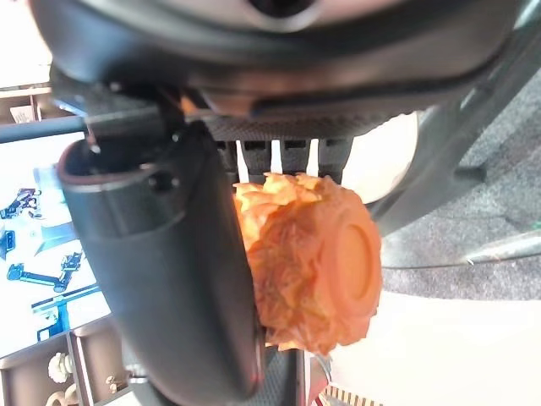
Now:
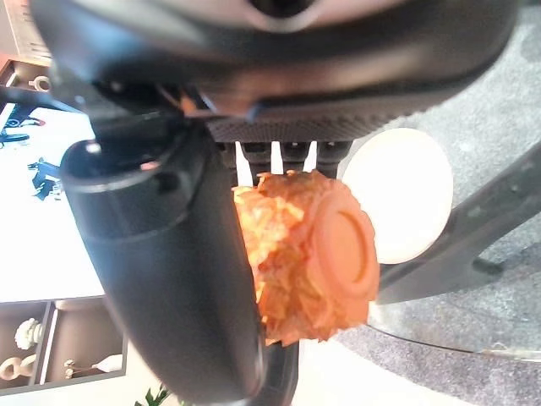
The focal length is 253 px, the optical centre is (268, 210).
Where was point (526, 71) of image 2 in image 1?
out of view
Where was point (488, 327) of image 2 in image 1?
[482, 229]
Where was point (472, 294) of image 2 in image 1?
[460, 202]
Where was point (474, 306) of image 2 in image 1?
[465, 213]
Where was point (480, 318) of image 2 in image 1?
[473, 222]
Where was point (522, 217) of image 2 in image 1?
[494, 114]
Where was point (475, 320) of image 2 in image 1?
[469, 225]
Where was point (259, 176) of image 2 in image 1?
moved
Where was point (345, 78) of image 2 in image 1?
on the gripper
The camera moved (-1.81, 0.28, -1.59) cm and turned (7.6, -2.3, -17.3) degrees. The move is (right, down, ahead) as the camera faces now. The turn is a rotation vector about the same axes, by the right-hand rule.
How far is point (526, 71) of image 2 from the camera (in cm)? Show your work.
Match in image 1: out of view, so can't triangulate
Depth ≈ 26.9 cm
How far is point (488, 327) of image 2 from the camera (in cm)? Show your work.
Match in image 1: (482, 229)
Lens distortion: small
Without the rotation = (482, 229) rotated by (-7.6, 2.3, 17.3) degrees = (486, 334)
Parallax in y = 334 - 327 = 7 px, too small to triangulate
Depth ≈ 28.5 cm
